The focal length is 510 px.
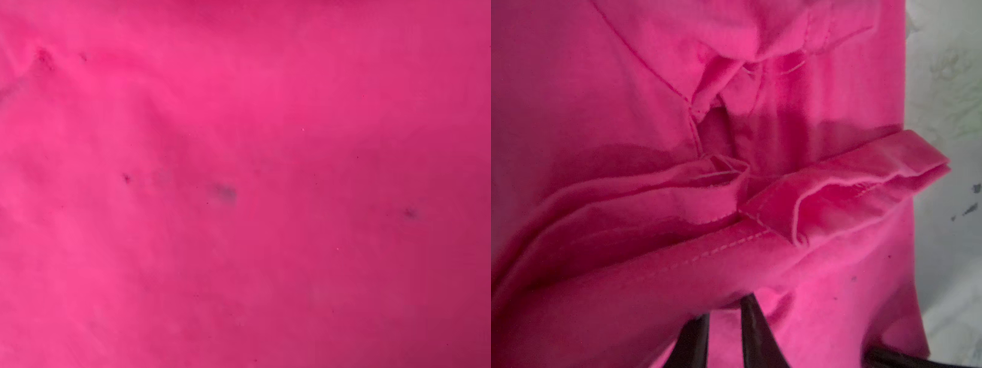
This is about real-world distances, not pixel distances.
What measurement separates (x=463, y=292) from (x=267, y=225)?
32 millimetres

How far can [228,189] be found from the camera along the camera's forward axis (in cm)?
9.1

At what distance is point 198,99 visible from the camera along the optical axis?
92 mm

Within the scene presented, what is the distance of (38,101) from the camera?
106 mm

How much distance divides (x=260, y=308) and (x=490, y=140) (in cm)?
4.3

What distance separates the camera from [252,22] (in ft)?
0.287

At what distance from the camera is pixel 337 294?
0.086m

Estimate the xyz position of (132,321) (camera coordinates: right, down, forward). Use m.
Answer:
(-0.023, 0.026, 0.098)

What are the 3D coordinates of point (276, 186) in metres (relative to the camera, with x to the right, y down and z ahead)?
(0.005, 0.001, 0.088)

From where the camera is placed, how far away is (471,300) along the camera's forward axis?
81 millimetres

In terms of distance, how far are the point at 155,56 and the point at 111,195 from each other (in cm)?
2.6

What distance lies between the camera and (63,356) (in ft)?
0.343

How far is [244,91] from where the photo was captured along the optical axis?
0.291 feet

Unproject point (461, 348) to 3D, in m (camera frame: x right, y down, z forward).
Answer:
(0.033, 0.024, 0.081)

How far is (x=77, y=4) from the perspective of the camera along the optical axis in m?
0.097

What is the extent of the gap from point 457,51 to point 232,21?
35 mm

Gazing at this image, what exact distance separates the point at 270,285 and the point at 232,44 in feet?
0.129
